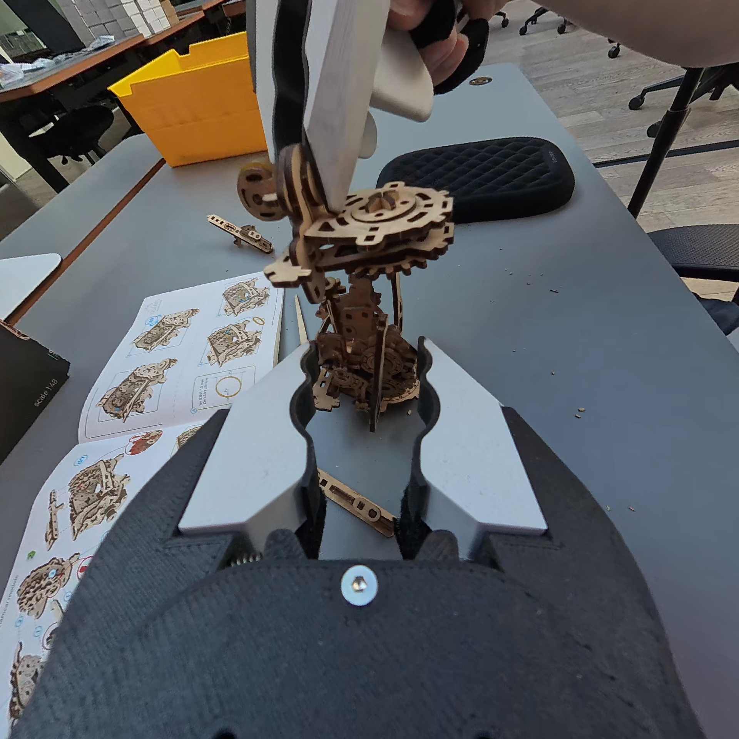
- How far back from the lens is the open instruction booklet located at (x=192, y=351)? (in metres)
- About 0.240 metres from the camera.
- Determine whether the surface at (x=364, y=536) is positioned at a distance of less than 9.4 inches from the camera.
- yes
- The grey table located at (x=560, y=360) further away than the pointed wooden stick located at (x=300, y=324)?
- no
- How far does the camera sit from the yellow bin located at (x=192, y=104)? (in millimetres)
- About 418 millimetres.
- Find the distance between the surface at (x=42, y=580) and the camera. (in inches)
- It's roughly 6.2 inches from the lens.
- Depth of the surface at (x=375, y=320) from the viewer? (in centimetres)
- It's about 13.4 centimetres away.
